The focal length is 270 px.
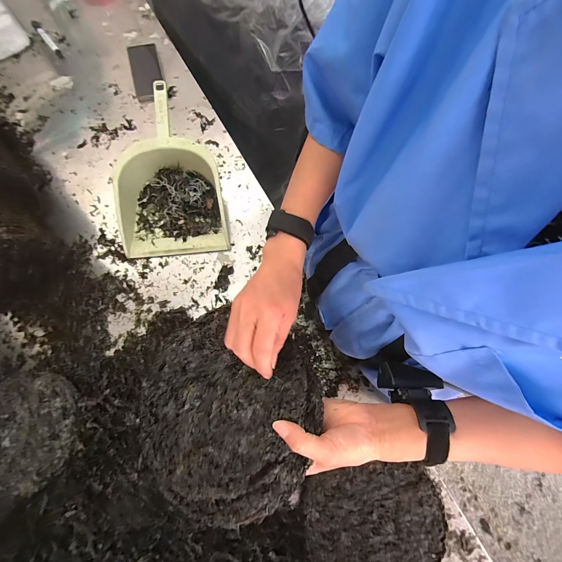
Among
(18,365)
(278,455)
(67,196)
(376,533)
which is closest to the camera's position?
(278,455)

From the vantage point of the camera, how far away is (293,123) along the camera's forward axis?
0.884 m

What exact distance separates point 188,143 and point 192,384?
1.578ft

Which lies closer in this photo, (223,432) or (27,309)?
(223,432)

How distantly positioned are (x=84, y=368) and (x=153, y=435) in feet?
1.109

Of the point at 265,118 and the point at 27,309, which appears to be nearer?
the point at 27,309

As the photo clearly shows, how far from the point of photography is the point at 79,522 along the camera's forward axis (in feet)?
1.416

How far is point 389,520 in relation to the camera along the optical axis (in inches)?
15.93

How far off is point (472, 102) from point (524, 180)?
0.159 ft

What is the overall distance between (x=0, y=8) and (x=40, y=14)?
0.181 m

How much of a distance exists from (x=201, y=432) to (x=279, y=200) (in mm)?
1089

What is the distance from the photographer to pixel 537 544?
1.215m

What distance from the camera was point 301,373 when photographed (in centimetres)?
30.1

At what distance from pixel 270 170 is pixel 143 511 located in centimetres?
110.4

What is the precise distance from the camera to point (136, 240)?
23.92 inches

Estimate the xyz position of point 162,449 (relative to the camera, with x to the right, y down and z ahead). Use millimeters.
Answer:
(-126, 178, 291)

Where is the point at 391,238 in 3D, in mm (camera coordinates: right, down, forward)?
(78, -30, 194)

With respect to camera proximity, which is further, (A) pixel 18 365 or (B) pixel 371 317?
(A) pixel 18 365

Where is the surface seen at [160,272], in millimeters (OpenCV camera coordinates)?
(-263, -19, 601)

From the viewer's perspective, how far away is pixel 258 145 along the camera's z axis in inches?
41.45

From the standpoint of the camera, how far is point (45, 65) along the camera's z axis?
72.0cm

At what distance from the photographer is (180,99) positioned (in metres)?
0.708

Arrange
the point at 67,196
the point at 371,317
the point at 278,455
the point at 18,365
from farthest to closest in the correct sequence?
the point at 67,196 → the point at 18,365 → the point at 371,317 → the point at 278,455
